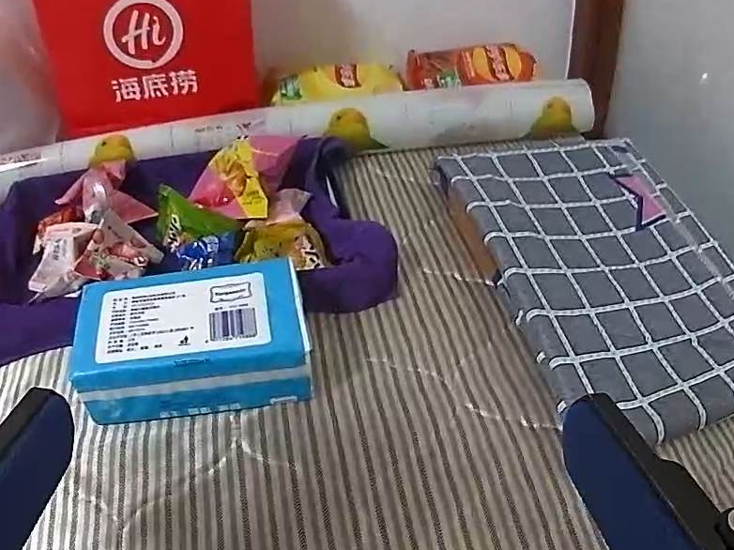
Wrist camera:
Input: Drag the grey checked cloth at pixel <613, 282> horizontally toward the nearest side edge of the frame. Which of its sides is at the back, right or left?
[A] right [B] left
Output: B
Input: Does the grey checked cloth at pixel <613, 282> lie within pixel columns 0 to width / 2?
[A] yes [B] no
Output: B
